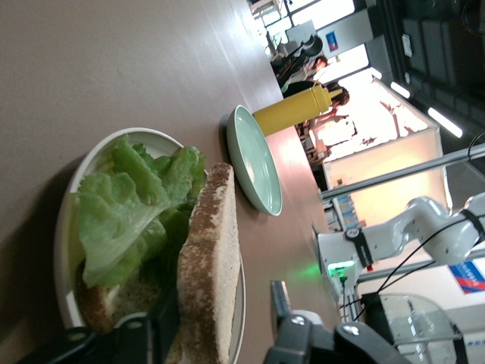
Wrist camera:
Prompt: fingertips to the slice located at 209,263 under 0.02 m?
Response: Nope

